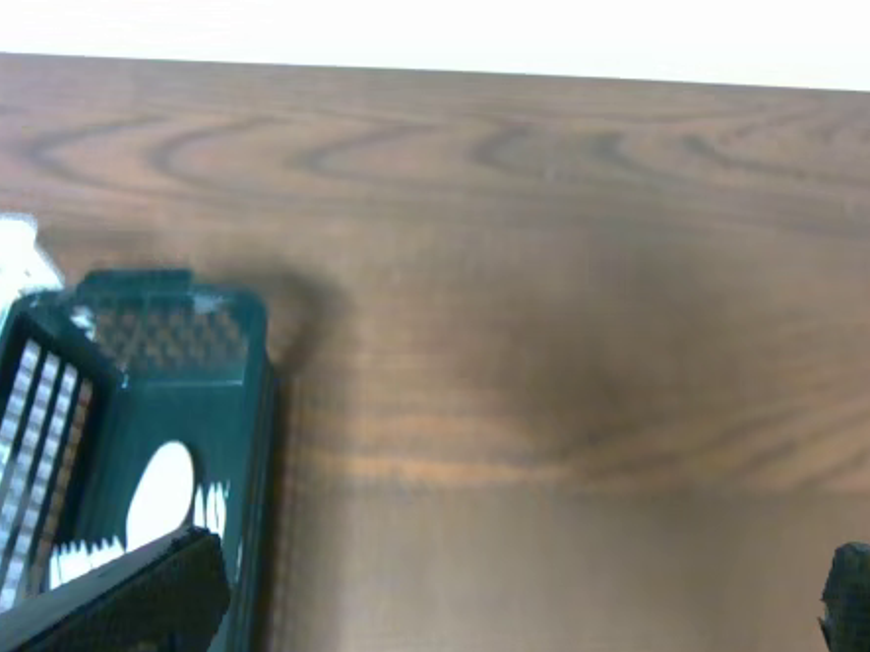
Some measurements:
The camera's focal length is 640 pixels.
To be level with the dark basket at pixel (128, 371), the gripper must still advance 26.2 cm.
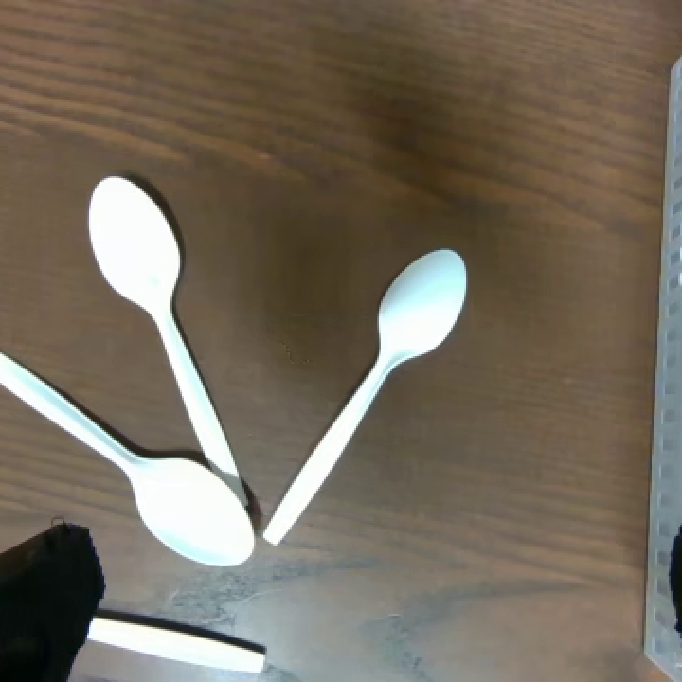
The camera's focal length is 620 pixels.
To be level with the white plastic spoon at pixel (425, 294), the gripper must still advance 22.0 cm.
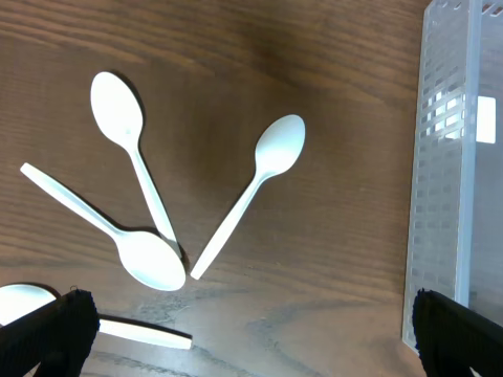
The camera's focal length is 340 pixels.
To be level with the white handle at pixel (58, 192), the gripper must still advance 18.4 cm.
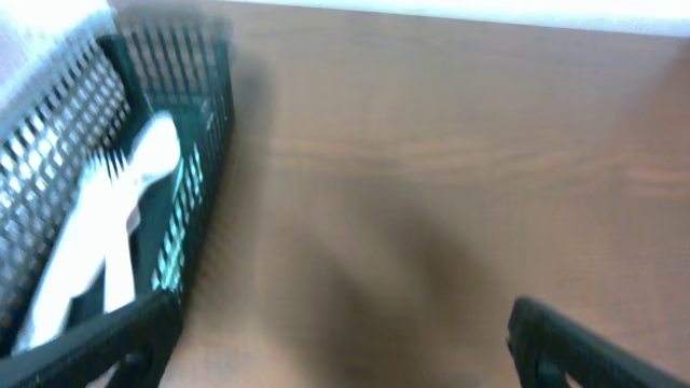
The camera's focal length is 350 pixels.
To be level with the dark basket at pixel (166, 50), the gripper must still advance 27.3 cm.
